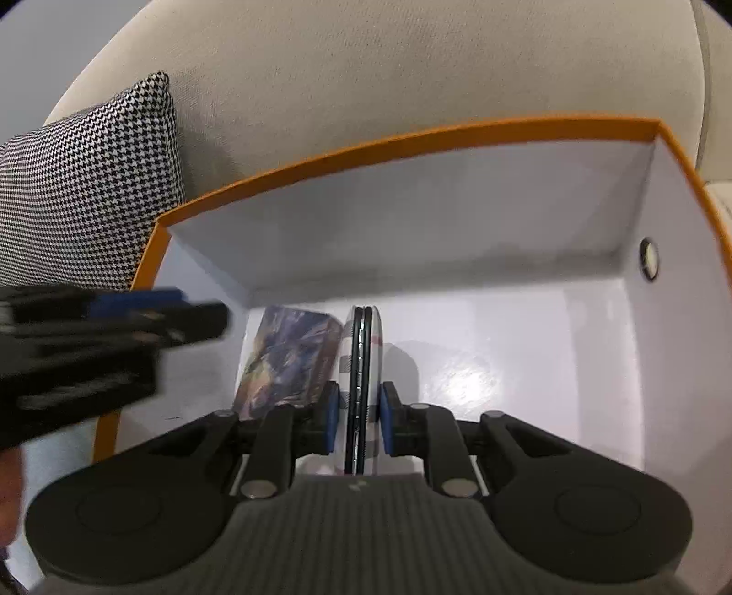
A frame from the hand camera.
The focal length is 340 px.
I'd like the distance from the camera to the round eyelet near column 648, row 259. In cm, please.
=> About 14.1 cm.
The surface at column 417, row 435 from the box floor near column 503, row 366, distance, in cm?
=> About 11.7 cm.
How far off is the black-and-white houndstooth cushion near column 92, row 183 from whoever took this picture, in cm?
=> About 20.4 cm.
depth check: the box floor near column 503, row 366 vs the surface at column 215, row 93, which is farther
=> The surface at column 215, row 93.
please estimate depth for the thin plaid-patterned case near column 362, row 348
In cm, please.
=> About 13.3 cm.
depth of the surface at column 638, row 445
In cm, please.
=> About 13.6 cm.
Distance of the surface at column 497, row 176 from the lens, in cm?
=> About 14.1 cm.
